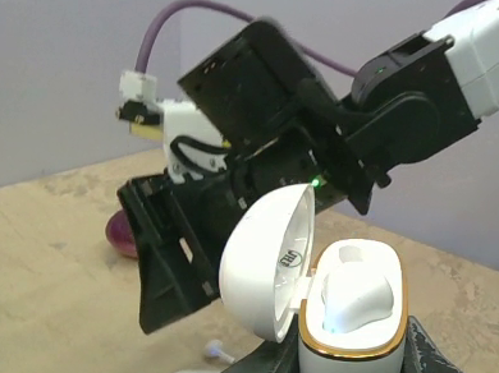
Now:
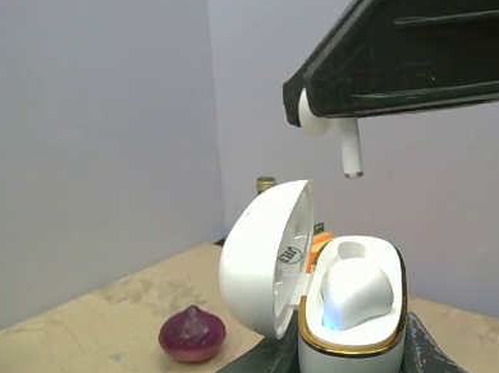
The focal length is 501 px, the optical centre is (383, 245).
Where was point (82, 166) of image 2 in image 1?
[27, 39]
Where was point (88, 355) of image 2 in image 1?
[26, 241]
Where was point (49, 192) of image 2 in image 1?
out of view
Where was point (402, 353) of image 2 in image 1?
on the gripper
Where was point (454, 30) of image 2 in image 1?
moved
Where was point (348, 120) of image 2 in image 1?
moved
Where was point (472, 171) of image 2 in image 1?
hidden
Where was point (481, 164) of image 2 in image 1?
hidden
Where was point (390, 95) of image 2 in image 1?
moved
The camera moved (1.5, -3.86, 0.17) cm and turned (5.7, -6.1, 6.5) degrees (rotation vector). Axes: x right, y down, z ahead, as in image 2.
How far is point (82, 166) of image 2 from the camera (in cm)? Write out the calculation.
Match in image 1: (27, 39)
Lens distortion: too large to triangulate
Depth by eye ≈ 70.8 cm
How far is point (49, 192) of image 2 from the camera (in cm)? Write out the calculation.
Match in image 1: out of view, so can't triangulate
Depth by eye ≈ 67.4 cm
